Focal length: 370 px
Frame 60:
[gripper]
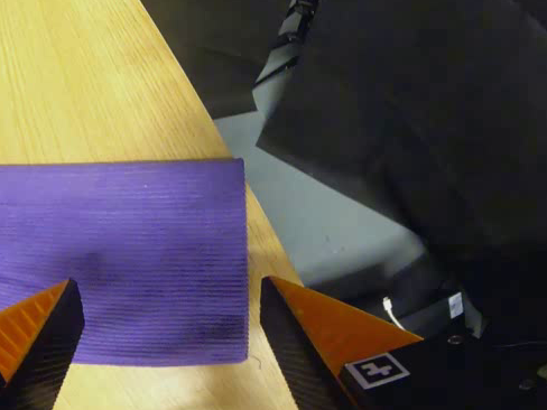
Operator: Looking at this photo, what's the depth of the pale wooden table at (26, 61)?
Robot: ~18.9 centimetres
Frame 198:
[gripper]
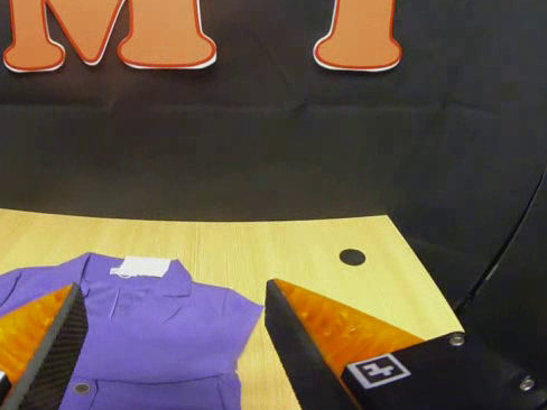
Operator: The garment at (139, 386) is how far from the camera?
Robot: ~38.1 centimetres
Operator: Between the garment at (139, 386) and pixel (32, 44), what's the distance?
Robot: ~58.4 centimetres
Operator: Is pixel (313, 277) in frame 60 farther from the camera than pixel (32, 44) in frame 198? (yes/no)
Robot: yes
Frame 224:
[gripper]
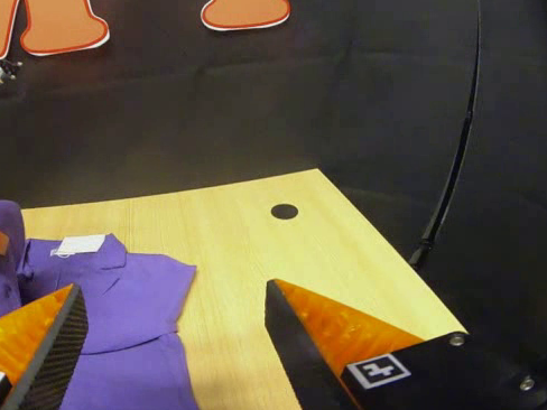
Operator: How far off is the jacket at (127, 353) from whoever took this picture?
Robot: ~39.5 centimetres
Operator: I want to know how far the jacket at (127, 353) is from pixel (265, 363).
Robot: ~16.9 centimetres
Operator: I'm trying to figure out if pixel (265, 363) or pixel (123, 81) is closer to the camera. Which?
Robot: pixel (265, 363)
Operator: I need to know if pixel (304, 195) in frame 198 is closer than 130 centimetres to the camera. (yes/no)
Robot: yes
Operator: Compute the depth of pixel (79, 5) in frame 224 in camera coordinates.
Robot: ~39.7 centimetres
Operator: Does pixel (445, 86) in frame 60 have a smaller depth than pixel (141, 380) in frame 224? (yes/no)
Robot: no
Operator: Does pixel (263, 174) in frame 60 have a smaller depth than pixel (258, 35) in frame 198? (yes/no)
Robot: no
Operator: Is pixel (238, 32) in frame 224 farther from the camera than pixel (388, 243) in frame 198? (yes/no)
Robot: no
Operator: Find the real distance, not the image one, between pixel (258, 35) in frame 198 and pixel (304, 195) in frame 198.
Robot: ~37.4 centimetres
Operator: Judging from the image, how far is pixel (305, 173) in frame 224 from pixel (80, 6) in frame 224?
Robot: ~62.8 centimetres
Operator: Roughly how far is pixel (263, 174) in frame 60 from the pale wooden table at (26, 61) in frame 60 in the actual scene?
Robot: ~77.1 centimetres
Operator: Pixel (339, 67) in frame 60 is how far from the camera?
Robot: ~61.6 centimetres
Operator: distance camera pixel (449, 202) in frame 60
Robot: ~69.5 centimetres
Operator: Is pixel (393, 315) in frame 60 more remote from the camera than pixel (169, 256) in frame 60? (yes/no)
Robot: yes
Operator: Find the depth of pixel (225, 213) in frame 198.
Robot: ~74.4 centimetres
